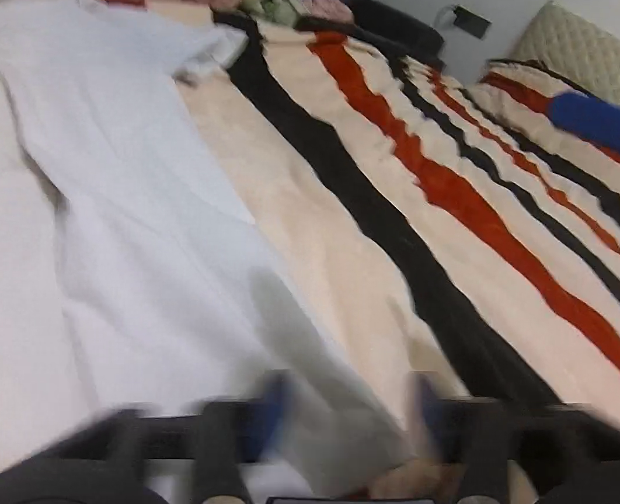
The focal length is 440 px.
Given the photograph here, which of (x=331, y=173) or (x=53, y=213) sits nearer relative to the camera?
(x=53, y=213)

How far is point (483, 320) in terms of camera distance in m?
0.319

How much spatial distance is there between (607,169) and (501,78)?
47.6 cm

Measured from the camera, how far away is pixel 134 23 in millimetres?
463

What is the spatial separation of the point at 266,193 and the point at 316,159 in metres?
0.109

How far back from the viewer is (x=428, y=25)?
64.35 inches

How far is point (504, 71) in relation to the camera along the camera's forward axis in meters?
1.197

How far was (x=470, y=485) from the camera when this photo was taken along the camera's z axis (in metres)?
0.062

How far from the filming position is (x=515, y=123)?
3.414 ft

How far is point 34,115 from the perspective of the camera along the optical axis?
10.09 inches

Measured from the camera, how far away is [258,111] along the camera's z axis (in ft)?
1.580

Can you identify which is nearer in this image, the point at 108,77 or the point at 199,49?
the point at 108,77

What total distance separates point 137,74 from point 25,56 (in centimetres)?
11.6

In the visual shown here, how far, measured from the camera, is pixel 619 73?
3.309ft

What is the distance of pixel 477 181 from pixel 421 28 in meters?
1.363

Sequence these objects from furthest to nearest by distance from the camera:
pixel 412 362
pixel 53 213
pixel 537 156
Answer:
pixel 537 156
pixel 412 362
pixel 53 213

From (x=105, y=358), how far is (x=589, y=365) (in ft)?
1.229

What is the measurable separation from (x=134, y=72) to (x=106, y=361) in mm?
303

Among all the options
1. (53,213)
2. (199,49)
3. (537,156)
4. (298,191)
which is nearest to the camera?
(53,213)

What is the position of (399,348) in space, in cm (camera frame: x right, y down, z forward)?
(5.5, 6.0, 26.1)

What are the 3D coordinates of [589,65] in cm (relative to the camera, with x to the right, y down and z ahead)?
(86.4, -61.1, 107.3)

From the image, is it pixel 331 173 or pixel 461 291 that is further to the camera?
pixel 331 173

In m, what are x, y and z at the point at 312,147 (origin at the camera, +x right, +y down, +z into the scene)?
(0.001, -0.106, 0.434)
